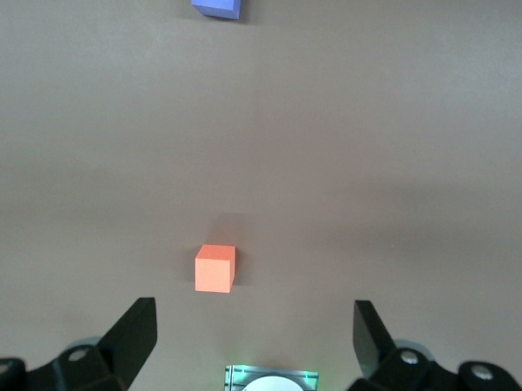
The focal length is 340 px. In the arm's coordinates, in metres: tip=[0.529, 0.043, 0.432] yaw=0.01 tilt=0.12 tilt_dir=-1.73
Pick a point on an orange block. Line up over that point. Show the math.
Orange block: pixel (214, 268)
Going straight down, the gripper lands at: (276, 160)
Offset right in the picture ≈ -0.106 m
Offset up in the picture ≈ -0.179 m
Picture right, in the arm's axes = (cos(yaw), sin(yaw)) = (cos(0.01), sin(0.01)) = (1.000, 0.010)
Picture up, in the arm's axes = (-sin(yaw), cos(yaw)) = (-0.010, 1.000)
Move = offset right × picture right + offset up × picture up = -0.106 × (1.000, 0.010) + (-0.179) × (-0.010, 1.000) = (-0.104, -0.180) m
Target = tip + move = (0.529, 0.043) + (-0.104, -0.180) = (0.425, -0.137) m
Length of the move = √((-0.104)² + (-0.180)²) = 0.208 m
Lined up before moving (within 0.02 m)? 0.208 ≥ 0.02, so no
